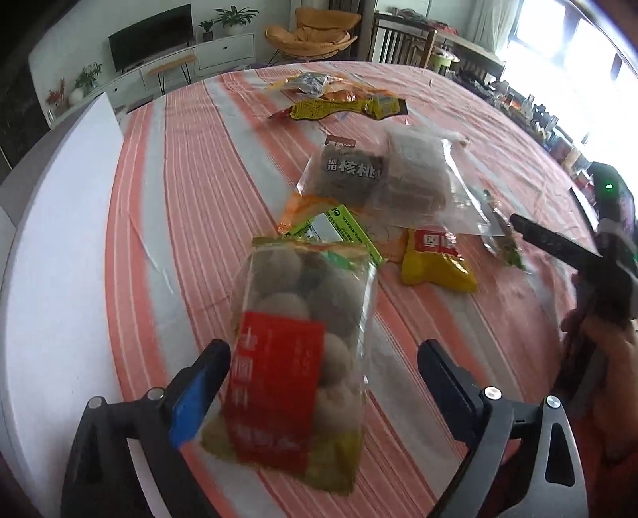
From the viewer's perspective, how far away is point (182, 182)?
0.211 meters

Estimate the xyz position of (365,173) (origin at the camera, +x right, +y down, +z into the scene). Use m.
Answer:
(0.038, -0.090, 0.204)

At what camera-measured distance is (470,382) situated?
7.2 centimetres

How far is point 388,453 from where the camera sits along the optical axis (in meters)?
0.118

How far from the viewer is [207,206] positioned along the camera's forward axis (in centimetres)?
19.7

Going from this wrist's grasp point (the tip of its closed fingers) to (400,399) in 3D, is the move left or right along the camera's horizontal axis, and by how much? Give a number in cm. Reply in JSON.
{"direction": "right", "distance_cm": 5.0}

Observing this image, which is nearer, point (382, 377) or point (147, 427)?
point (147, 427)

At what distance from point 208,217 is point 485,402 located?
0.725ft

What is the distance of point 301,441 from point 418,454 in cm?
9.4

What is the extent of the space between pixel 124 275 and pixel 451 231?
268 mm

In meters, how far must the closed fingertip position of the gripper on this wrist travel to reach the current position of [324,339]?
0.037

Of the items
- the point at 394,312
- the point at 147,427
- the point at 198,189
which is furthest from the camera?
the point at 198,189

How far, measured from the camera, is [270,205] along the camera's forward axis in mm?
200

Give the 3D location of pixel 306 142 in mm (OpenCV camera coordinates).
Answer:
(-19, -149, 249)

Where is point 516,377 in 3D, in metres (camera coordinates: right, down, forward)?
(0.159, 0.085, 0.142)

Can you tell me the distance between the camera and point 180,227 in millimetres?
185

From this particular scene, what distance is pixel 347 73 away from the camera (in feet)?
1.323

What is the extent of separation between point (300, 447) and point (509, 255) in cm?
21.3

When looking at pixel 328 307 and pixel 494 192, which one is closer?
pixel 328 307

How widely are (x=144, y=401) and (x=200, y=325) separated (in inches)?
3.69

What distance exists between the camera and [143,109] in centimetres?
31.7

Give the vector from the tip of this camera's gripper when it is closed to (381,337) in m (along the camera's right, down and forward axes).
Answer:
(0.039, 0.007, 0.024)

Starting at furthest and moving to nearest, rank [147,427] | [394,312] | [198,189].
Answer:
[198,189] > [394,312] > [147,427]

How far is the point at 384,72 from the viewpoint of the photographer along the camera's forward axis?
0.442 m

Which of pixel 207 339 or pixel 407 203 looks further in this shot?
pixel 407 203

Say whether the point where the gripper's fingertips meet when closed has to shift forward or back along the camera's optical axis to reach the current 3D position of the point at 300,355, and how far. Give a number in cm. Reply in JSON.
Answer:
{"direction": "back", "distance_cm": 3.9}

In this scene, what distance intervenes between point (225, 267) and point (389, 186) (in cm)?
13.5
